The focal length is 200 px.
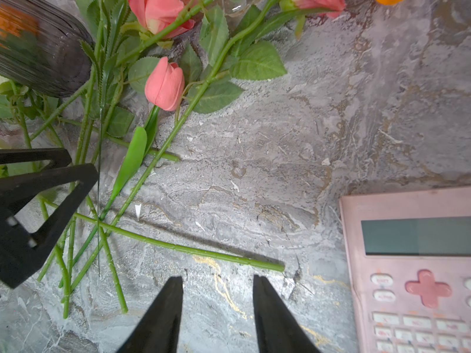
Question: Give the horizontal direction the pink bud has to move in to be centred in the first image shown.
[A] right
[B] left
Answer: [A]

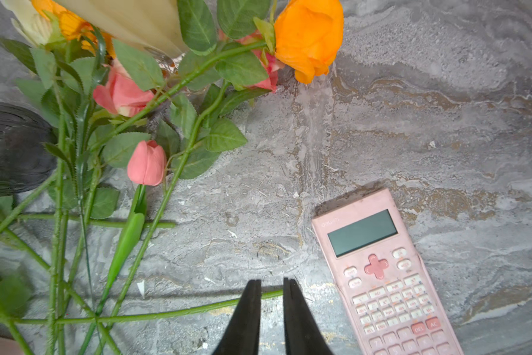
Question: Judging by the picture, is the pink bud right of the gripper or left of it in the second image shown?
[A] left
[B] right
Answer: [A]

